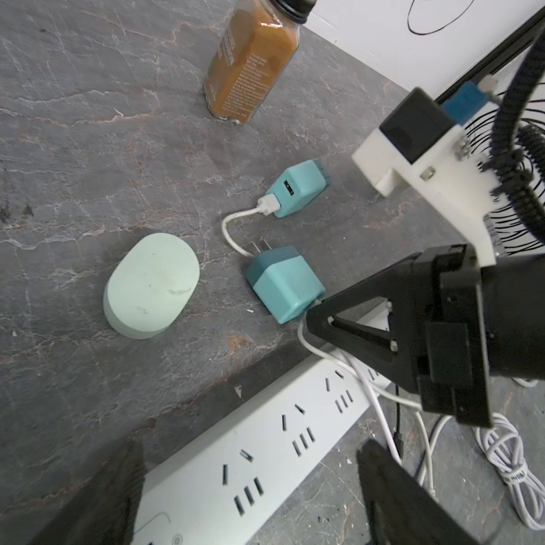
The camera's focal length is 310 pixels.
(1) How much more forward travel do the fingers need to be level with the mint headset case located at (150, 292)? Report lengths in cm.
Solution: 7.7 cm
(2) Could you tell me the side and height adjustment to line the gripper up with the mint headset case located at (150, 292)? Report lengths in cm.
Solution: left by 5.2 cm, then up by 0.8 cm
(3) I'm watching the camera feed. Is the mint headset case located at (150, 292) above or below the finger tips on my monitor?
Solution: above
